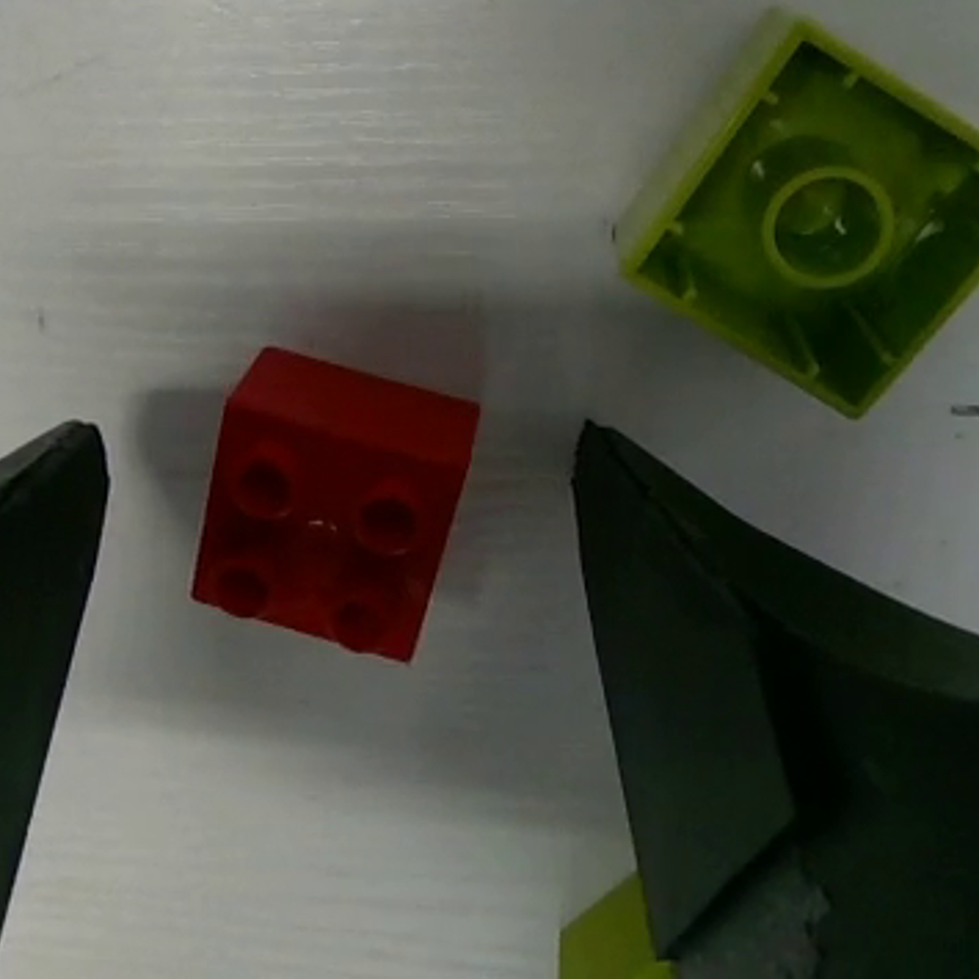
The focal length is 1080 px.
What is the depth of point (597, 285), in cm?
14.2
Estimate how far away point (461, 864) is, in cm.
18.1
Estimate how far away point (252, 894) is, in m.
0.192
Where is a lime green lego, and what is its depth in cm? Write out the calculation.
Pixel: (834, 208)
Edge pixels: (696, 135), (958, 305)
Apparent size = √((958 − 696)² + (305 − 135)²) = 312 px
True size ≈ 3.3 cm
Depth = focal length × true size / apparent size = 1080 × 3.3 / 312 = 11.4 cm
